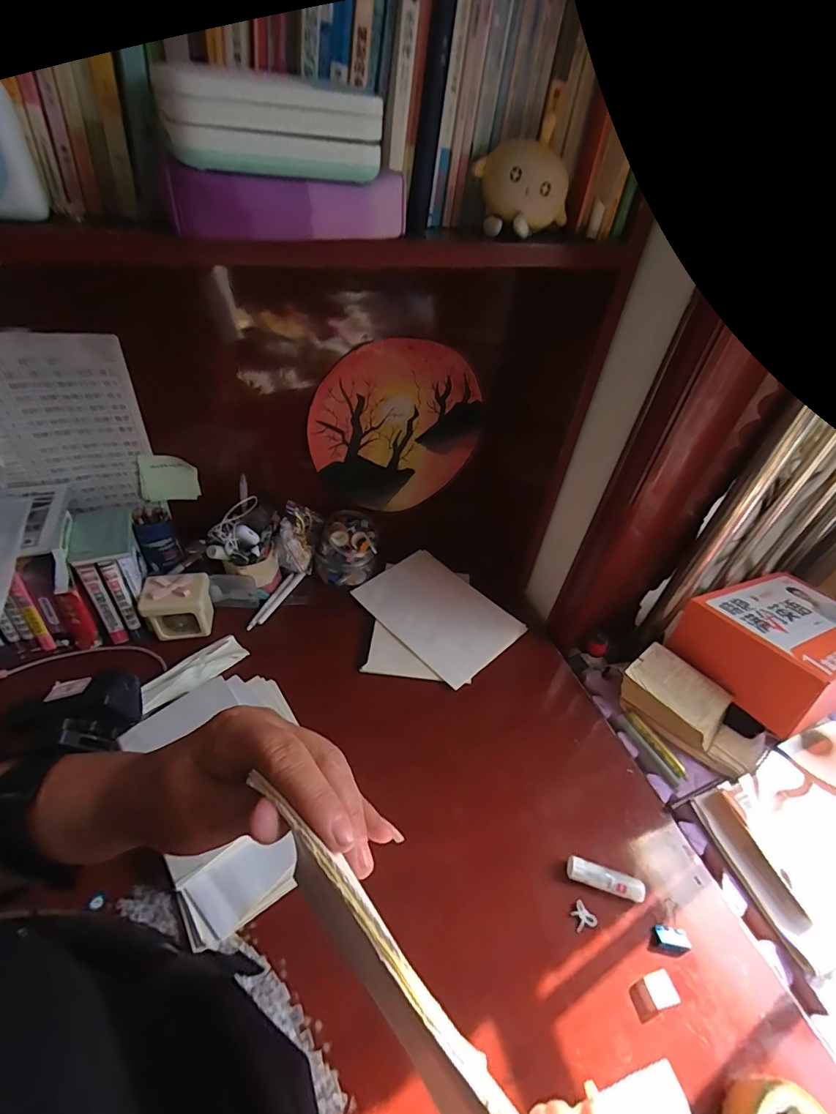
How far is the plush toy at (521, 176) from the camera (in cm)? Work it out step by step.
Opposite edges: (548, 114), (547, 228)
Real size ≈ 11.8 cm
Size in the image = √((548 - 547)² + (228 - 114)²) = 114 px
Focal length ≈ 460 px
Depth = focal length × real size / size in the image = 460 × 11.8 / 114 = 47.6 cm
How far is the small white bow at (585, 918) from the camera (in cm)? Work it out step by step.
Opposite edges: (578, 899), (591, 929)
Real size ≈ 3.7 cm
Size in the image = √((591 - 578)² + (929 - 899)²) = 33 px
Depth = focal length × real size / size in the image = 460 × 3.7 / 33 = 51.6 cm
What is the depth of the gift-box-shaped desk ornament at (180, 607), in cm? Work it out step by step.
Opposite edges: (138, 608), (214, 608)
Real size ≈ 12.2 cm
Size in the image = 214 - 138 = 76 px
Depth = focal length × real size / size in the image = 460 × 12.2 / 76 = 73.8 cm
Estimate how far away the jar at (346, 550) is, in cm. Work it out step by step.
Opposite edges: (348, 510), (348, 589)
Real size ≈ 14.7 cm
Size in the image = 589 - 510 = 79 px
Depth = focal length × real size / size in the image = 460 × 14.7 / 79 = 85.6 cm
